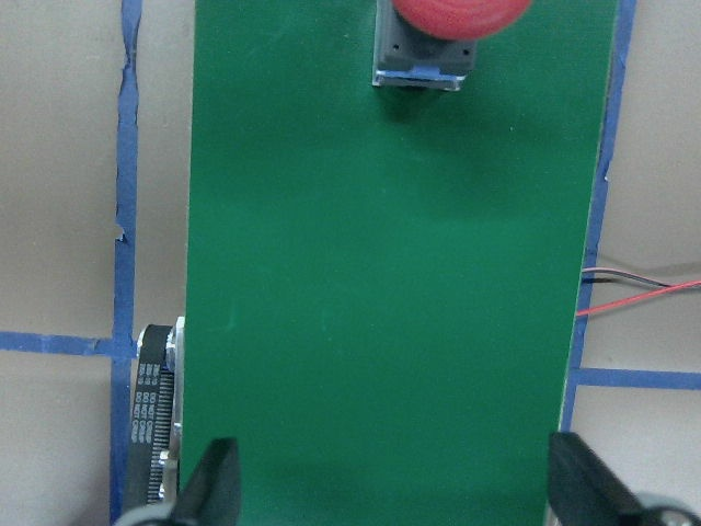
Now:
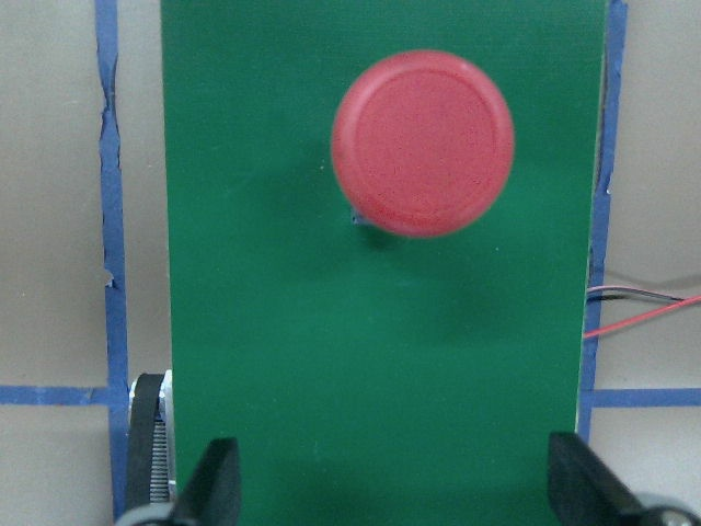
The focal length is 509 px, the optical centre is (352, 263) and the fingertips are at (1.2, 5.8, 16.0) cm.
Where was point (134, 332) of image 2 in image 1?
[141, 286]
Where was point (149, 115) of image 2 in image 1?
[169, 75]
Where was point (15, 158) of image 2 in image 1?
[34, 109]
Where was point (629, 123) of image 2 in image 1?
[630, 114]
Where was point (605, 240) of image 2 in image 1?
[600, 224]
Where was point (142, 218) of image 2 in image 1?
[157, 174]
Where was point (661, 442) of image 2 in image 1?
[641, 422]
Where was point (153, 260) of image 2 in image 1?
[165, 217]
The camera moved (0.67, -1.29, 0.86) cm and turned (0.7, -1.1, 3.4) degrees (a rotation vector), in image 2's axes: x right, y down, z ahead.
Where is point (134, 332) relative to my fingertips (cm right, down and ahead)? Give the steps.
Same point in image 1: (141, 286)
Lens distortion: small
Corrected for the turn = (141, 286) rotated by (-0.7, 1.1, -3.4) degrees = (154, 304)
Disparity in y = 304 - 332 = -28 px
Pixels from centre = 304 - 263 = 41 px
Depth = (focal length * move down - pixels from centre * move ahead) / disparity = (509 * (-1.29) - 41 * 0.86) / (-28) = (-656.61 - 35.26) / (-28) = -691.87 / (-28) = 24.7 cm
Right of the camera = (x - centre x) * depth / focal length = (134 - 352) * 24.7 / 509 = -10.6 cm
Down from the camera = (y - centre y) * depth / focal length = (332 - 263) * 24.7 / 509 = 3.3 cm
Offset = (right, down, depth) - fingertips = (-10.6, 3.3, 24.7) - (1.2, 5.8, 16.0) = (-11.8, -2.5, 8.7) cm
Between the fingers? no
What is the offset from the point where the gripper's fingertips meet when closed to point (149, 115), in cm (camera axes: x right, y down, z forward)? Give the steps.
Same point in image 1: (169, 75)
Lens distortion: small
Corrected for the turn = (169, 75) rotated by (-0.7, 1.1, -3.4) degrees = (170, 94)
Disparity in x = 170 - 149 = 21 px
Pixels from centre = 170 - 352 = -182 px
Depth = (focal length * move right - pixels from centre * move ahead) / disparity = (509 * 0.67 - (-182) * 0.86) / 21 = (341.03 - (-156.52)) / 21 = 497.55 / 21 = 23.7 cm
Right of the camera = (x - centre x) * depth / focal length = (149 - 352) * 23.7 / 509 = -9.5 cm
Down from the camera = (y - centre y) * depth / focal length = (115 - 263) * 23.7 / 509 = -6.9 cm
Offset = (right, down, depth) - fingertips = (-9.5, -6.9, 23.7) - (1.2, 5.8, 16.0) = (-10.7, -12.7, 7.7) cm
Between the fingers? no
